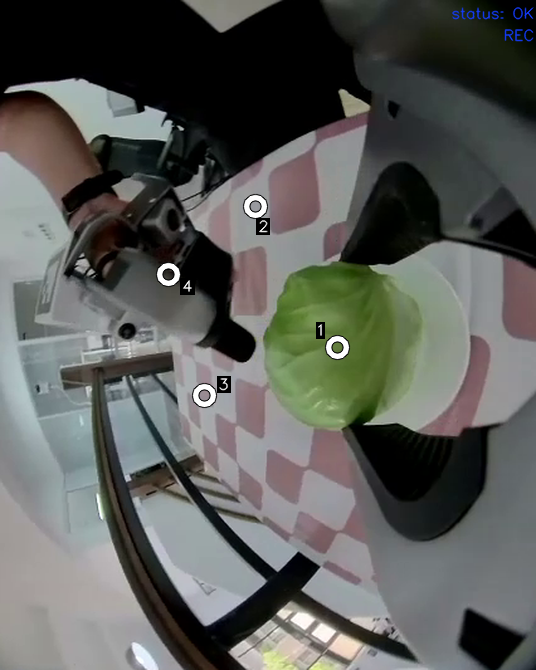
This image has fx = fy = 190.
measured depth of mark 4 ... 3.2 inches
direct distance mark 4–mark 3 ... 12.7 inches
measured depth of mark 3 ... 14.0 inches
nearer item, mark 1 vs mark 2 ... mark 1
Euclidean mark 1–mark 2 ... 8.2 inches
